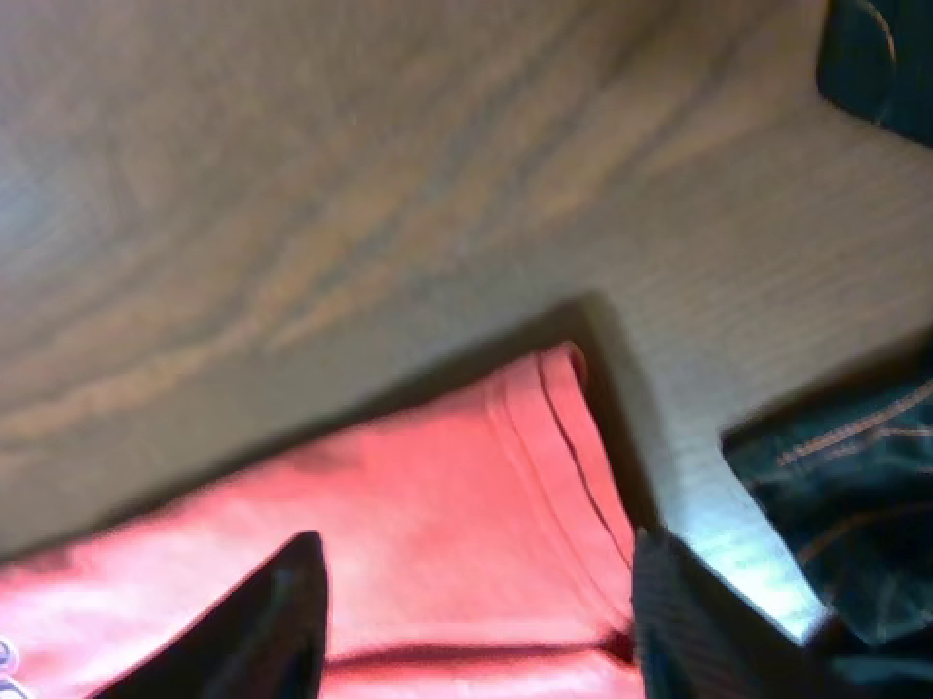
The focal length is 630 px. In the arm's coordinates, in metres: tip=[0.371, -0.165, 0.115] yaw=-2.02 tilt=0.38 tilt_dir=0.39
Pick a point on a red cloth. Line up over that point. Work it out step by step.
Red cloth: pixel (456, 497)
Going straight down, the gripper lands at: (574, 403)
Gap right in the image ≈ -0.038 m
Gap up in the image ≈ -0.035 m
Image right, in the arm's axes = (cos(yaw), sin(yaw)) = (cos(-2.02), sin(-2.02)) = (-0.434, -0.901)
Image up, in the arm's axes = (-sin(yaw), cos(yaw)) = (0.901, -0.434)
Move = gap right × image right + gap up × image up = -0.038 × (-0.434, -0.901) + (-0.035) × (0.901, -0.434) = (-0.015, 0.049) m
New position = tip + move = (0.371, -0.165) + (-0.015, 0.049) = (0.356, -0.116) m
Length of the move = √((-0.015)² + 0.049²) = 0.051 m
Lined up before the move (within 0.02 m)? 0.051 ≥ 0.02, so no
